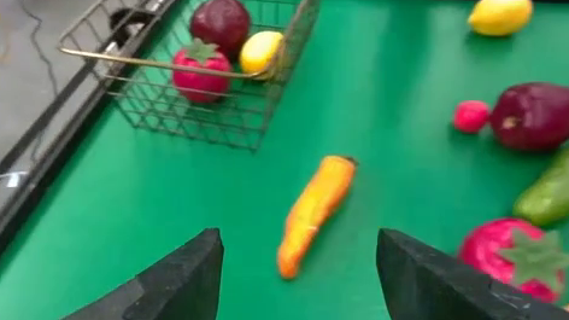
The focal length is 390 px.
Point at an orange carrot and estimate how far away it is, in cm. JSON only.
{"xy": [324, 192], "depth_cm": 35.0}
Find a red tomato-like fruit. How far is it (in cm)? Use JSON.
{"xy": [471, 112], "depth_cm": 39.8}
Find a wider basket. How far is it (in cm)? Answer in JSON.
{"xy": [163, 16], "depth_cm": 59.6}
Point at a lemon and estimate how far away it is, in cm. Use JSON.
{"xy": [500, 15], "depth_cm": 48.2}
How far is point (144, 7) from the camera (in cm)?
60.0
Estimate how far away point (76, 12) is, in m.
2.41
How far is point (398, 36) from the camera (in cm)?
52.6
